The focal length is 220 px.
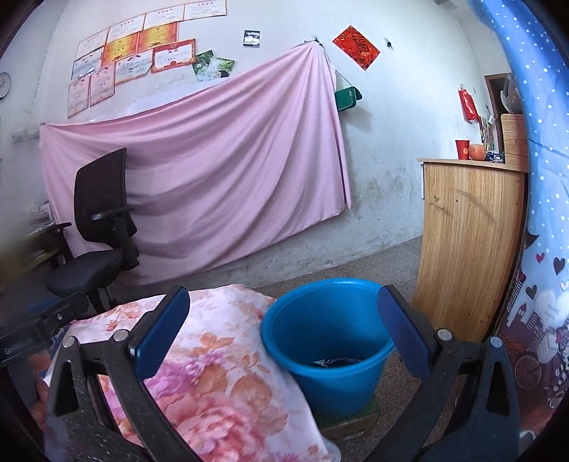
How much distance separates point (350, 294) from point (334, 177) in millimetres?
892

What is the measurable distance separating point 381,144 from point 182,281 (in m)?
1.623

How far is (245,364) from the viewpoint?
0.251 meters

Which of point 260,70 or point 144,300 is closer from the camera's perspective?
point 144,300

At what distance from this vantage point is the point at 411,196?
5.089ft

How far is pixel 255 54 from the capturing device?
3.330ft

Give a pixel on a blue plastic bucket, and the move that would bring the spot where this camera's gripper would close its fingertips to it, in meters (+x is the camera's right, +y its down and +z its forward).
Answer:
(329,341), offset (0.128, 0.271, 0.384)

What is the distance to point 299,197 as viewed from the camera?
1.203m

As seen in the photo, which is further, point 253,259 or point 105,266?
point 253,259

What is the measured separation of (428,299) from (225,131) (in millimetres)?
1252

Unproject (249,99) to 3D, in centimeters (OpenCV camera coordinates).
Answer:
(-16.9, -69.3, 104.3)

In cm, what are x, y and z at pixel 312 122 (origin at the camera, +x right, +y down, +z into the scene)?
(18.2, -59.2, 113.7)

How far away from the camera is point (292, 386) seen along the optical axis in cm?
26.2

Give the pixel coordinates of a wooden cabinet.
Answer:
[469,242]

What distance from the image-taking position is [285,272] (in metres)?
1.385

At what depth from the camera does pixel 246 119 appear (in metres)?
1.064

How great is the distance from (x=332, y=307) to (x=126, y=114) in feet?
4.519

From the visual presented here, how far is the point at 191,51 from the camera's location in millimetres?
907

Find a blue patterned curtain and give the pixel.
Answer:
(544, 249)

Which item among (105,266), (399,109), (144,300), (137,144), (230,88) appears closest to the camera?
(144,300)
